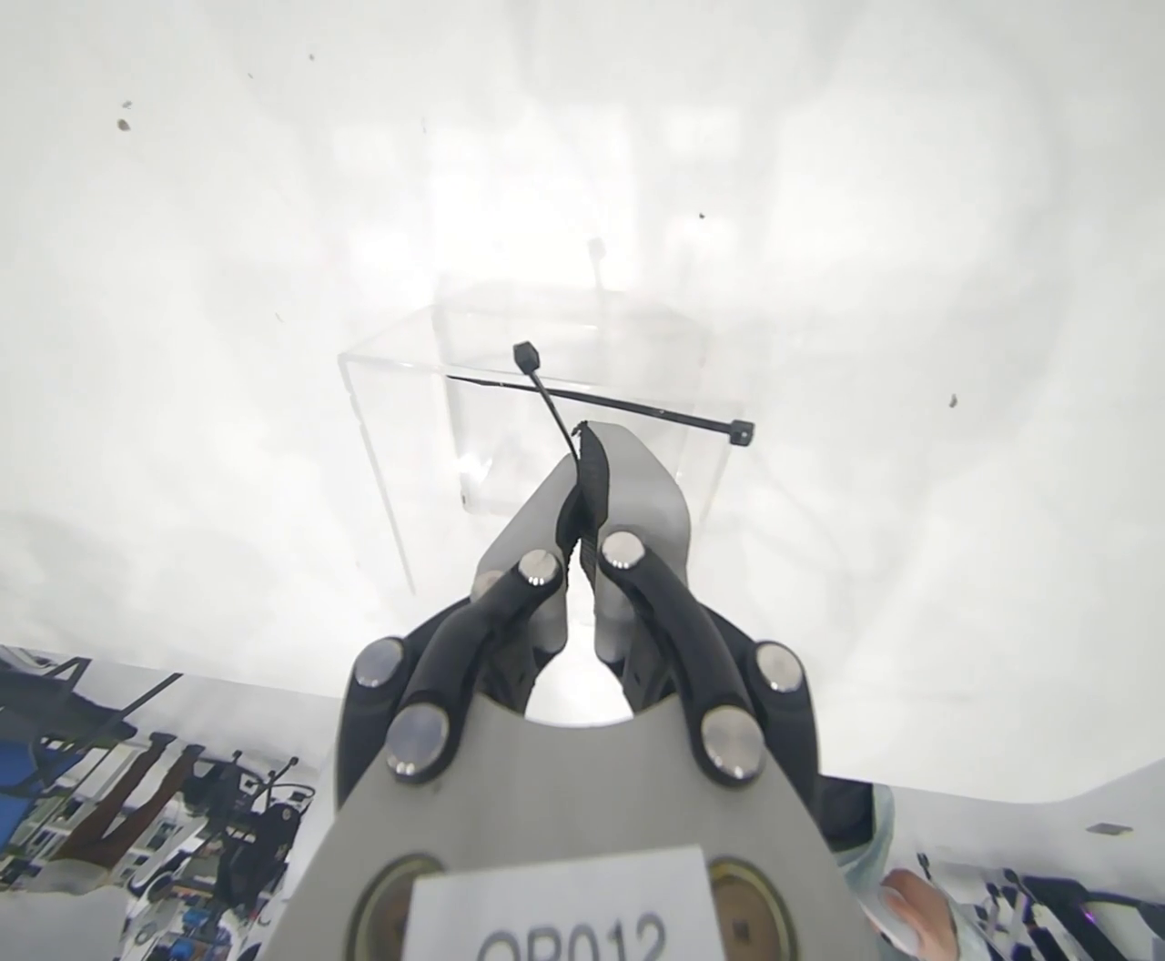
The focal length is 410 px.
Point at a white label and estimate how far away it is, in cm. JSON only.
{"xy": [644, 905], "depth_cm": 4.4}
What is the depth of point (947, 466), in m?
0.134
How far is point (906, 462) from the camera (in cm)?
13.5
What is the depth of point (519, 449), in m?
0.157
